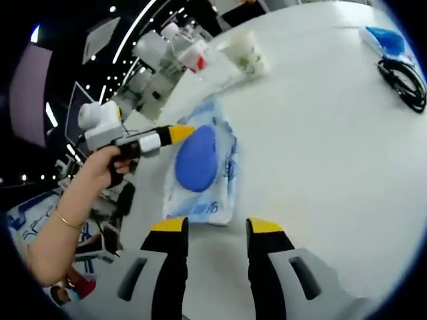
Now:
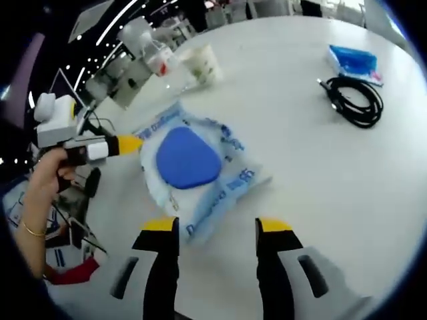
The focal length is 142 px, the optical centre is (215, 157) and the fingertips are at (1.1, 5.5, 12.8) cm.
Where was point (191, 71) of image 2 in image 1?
[235, 62]
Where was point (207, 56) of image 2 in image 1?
[252, 42]
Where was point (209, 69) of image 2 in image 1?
[256, 57]
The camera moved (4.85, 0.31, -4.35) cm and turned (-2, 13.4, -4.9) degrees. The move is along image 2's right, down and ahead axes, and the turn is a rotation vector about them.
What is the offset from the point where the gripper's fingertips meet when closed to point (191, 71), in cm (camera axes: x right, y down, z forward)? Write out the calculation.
Match in image 1: (235, 62)
Lens distortion: too large to triangulate
Estimated depth ≈ 23.2 cm
Right of the camera ≈ -4.6 cm
Down from the camera ≈ -16.4 cm
Offset = (right, down, depth) - fingertips = (-4.6, -16.4, 23.2) - (1.1, 5.5, 12.8) = (-5.7, -21.9, 10.4) cm
Would the fingertips close on that exact spot? no
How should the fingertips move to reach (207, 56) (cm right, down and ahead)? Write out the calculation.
Match in image 1: (252, 42)
Lens distortion: too large to triangulate
Estimated depth ≈ 20.8 cm
Right of the camera ≈ -1.6 cm
Down from the camera ≈ -18.3 cm
Offset = (right, down, depth) - fingertips = (-1.6, -18.3, 20.8) - (1.1, 5.5, 12.8) = (-2.7, -23.8, 8.0) cm
Would the fingertips close on that exact spot? no
